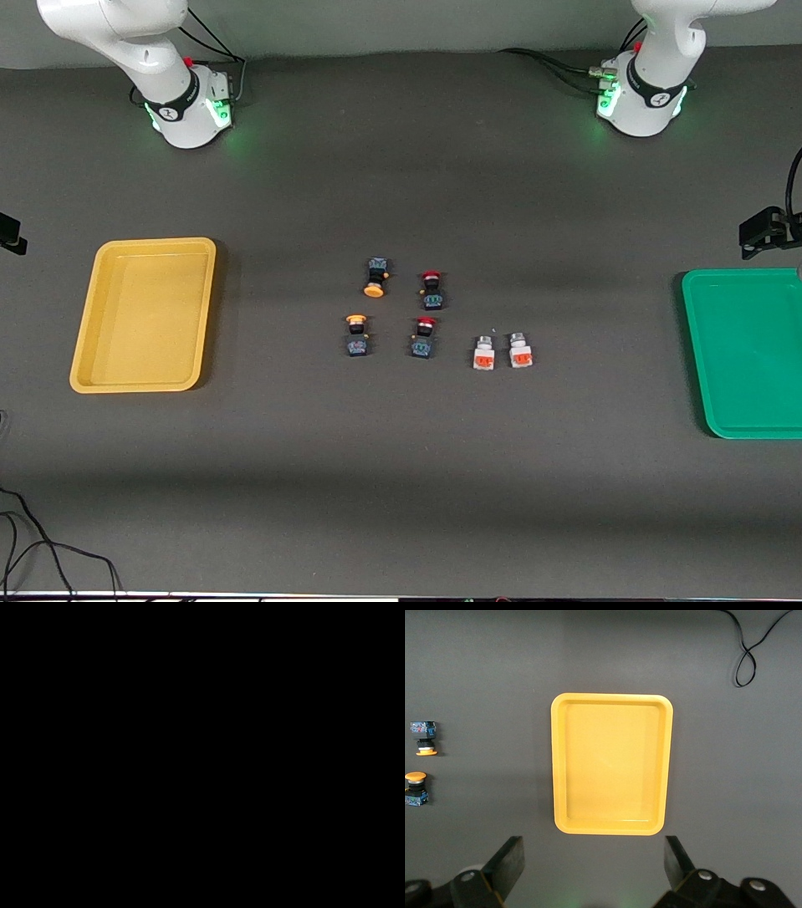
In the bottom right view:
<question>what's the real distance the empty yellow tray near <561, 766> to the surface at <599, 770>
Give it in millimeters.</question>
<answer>Approximately 93mm.</answer>
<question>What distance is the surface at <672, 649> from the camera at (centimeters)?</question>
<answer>51.6cm from the camera.</answer>
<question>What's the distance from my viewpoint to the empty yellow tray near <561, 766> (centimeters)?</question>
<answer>It's roughly 55.7cm from the lens.</answer>
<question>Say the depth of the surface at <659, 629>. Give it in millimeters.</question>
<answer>508mm from the camera.</answer>
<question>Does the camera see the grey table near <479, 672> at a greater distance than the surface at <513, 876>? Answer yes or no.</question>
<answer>Yes.</answer>
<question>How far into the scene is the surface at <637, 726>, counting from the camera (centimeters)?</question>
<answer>Estimated at 55.2cm.</answer>
